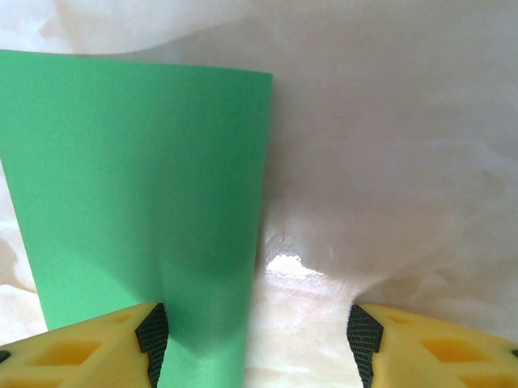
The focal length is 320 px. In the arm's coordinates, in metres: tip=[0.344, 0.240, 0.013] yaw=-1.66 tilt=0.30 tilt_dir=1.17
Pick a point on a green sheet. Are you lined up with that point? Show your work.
Green sheet: pixel (133, 161)
Spot straight below the gripper: (266, 305)
Offset right in the picture ≈ -0.039 m
Offset up in the picture ≈ 0.044 m
Picture right, in the arm's axes = (cos(yaw), sin(yaw)) = (cos(-1.66), sin(-1.66)) = (-0.089, -0.996)
Picture up, in the arm's axes = (-sin(yaw), cos(yaw)) = (0.996, -0.089)
Move = offset right · picture right + offset up · picture up = -0.039 · (-0.089, -0.996) + 0.044 · (0.996, -0.089) = (0.047, 0.035) m
New position = tip + move = (0.344, 0.240) + (0.047, 0.035) = (0.391, 0.275) m
Distance to move = √(0.047² + 0.035²) = 0.059 m
Lined up (within 0.02 m)? 0.059 ≥ 0.02, so no
